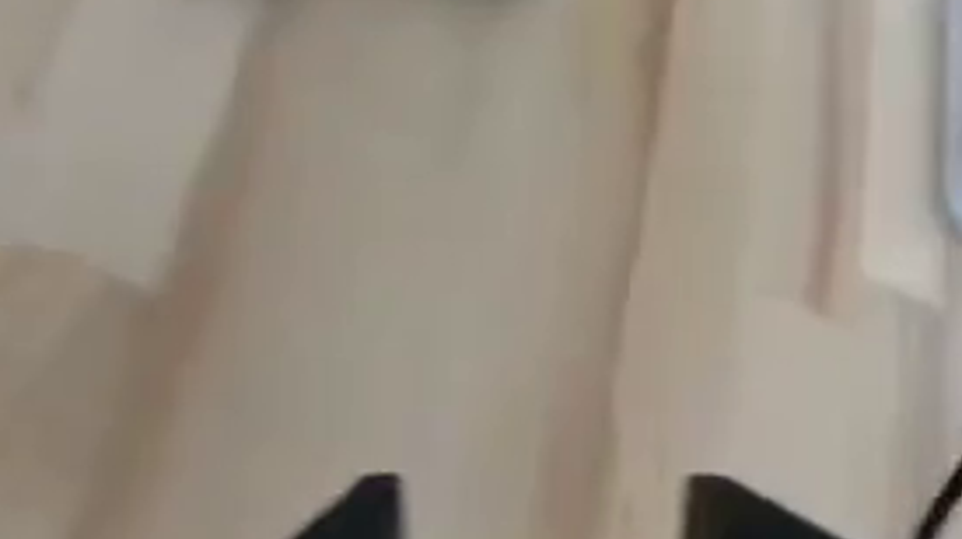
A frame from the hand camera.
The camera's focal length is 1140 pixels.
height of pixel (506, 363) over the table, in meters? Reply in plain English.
Its height is 0.000 m.
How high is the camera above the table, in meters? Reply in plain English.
The camera is at 0.284 m.
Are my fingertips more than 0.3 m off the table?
nope
